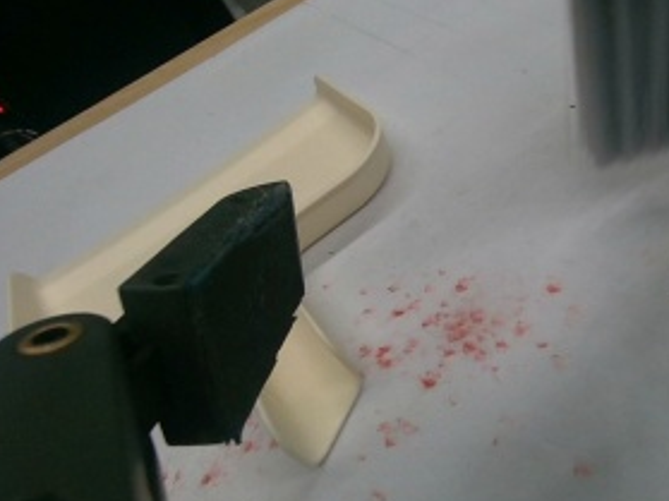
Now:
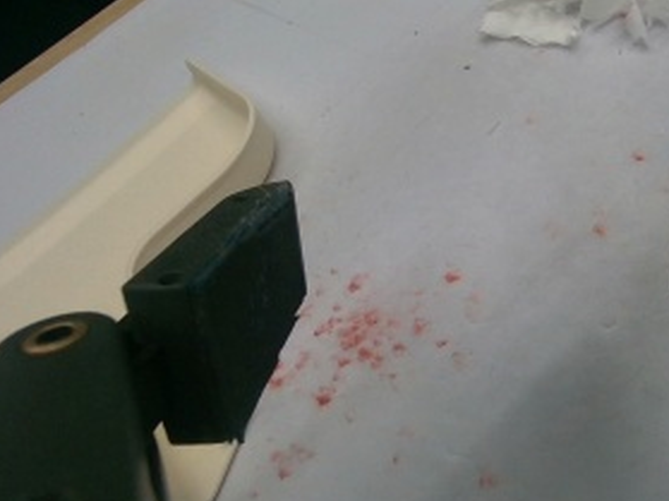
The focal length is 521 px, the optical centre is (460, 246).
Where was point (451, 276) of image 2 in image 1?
[553, 288]
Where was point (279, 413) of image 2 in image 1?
[387, 390]
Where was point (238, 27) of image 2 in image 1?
[357, 52]
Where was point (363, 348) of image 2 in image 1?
[467, 342]
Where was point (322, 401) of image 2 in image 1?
[428, 384]
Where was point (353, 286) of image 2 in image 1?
[460, 287]
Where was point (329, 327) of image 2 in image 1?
[436, 320]
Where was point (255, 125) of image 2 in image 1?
[379, 139]
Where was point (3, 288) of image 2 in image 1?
[139, 257]
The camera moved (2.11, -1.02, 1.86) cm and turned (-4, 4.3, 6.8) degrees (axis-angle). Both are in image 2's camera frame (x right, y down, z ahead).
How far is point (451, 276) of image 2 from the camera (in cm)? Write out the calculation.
In image 1: (553, 288)
Lens distortion: small
Without the rotation = (553, 288) rotated by (4, -4.3, -6.8) degrees = (515, 243)
Parallax in x = 515 - 451 = 64 px
Pixels from centre = 515 - 460 = 55 px
Depth = (focal length · move right - pixels from centre · move ahead) / parallax = (521 · 2.11 - 55 · 1.86) / 64 = (1099.31 - 102.3) / 64 = 997.01 / 64 = 15.6 cm
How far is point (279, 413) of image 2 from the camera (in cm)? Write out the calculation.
In image 1: (387, 390)
Lens distortion: small
Without the rotation = (387, 390) rotated by (4, -4.3, -6.8) degrees = (364, 363)
Parallax in x = 364 - 279 = 85 px
Pixels from centre = 364 - 460 = -96 px
Depth = (focal length · move right - pixels from centre · move ahead) / parallax = (521 · 2.11 - (-96) · 1.86) / 85 = (1099.31 - (-178.56)) / 85 = 1277.87 / 85 = 15.0 cm
